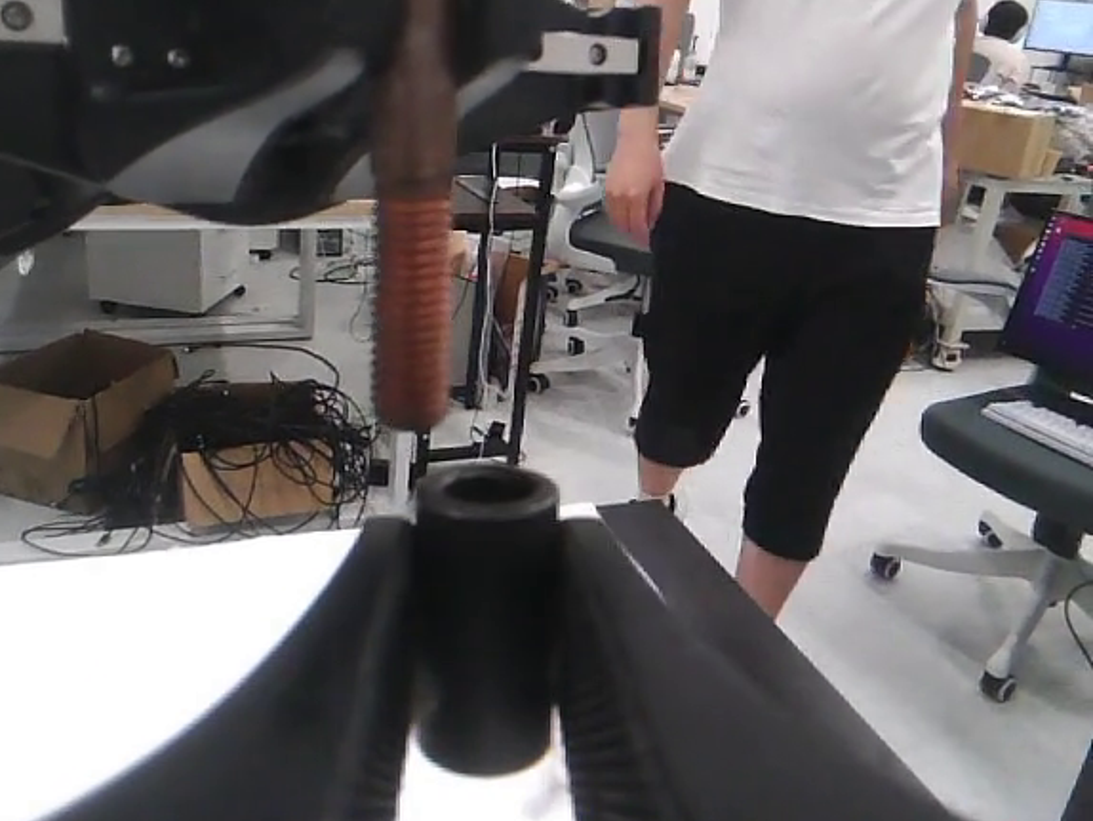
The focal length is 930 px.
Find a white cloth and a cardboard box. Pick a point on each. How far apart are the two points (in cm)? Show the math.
White cloth: pixel (815, 115), depth ≈ 120.8 cm
Cardboard box: pixel (54, 412), depth ≈ 197.1 cm
Offset in the image plane ≈ 140.9 cm
Depth offset = 197.1 - 120.8 = 76.3 cm
Distance = sqrt(offset in the image plane^2 + depth offset^2) = sqrt(140.9^2 + 76.3^2) = 160.2 cm
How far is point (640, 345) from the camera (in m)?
2.942
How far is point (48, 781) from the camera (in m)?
0.520
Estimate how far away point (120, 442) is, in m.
2.071
